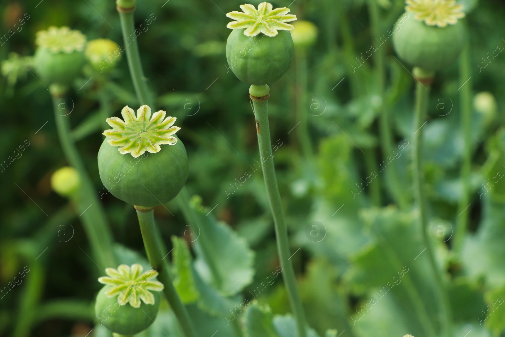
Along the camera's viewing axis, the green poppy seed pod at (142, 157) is 39 cm out.
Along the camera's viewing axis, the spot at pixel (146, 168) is 39 cm out.
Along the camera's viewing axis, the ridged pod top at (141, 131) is 39 cm out.
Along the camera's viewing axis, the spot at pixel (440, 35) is 46 cm out.
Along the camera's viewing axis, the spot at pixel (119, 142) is 38 cm out.
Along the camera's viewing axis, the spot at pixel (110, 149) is 39 cm out.
